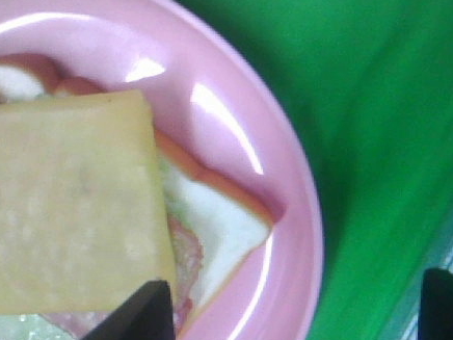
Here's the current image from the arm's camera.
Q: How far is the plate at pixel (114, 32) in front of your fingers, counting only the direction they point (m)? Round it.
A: 0.11 meters.
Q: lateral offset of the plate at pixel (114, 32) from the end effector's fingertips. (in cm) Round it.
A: Left by 6 centimeters.
